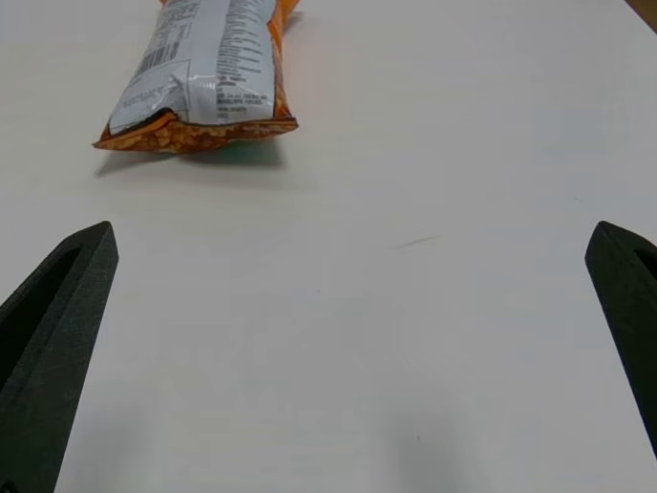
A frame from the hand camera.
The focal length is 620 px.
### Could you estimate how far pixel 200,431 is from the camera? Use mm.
About 217 millimetres.

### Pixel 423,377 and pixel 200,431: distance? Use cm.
8.7 centimetres

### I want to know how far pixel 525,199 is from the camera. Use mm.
It's 322 millimetres away.

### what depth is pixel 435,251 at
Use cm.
29.0 centimetres from the camera.

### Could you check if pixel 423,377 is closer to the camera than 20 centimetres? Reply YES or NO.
NO

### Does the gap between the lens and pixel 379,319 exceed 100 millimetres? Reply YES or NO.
YES

